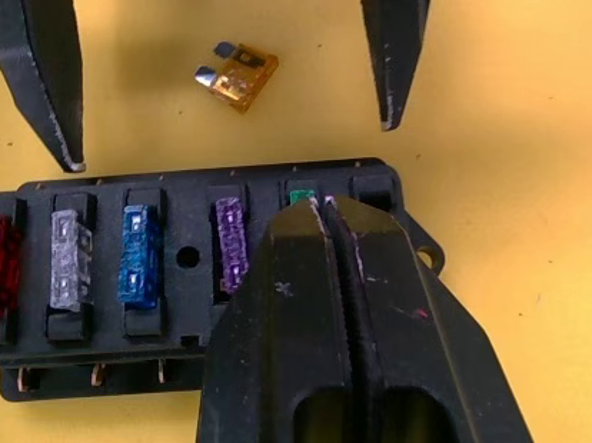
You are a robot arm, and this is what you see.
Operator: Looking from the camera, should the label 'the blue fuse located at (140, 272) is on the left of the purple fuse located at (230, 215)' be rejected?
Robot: no
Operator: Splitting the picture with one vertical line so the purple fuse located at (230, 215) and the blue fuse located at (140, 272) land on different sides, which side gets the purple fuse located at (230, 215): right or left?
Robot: right
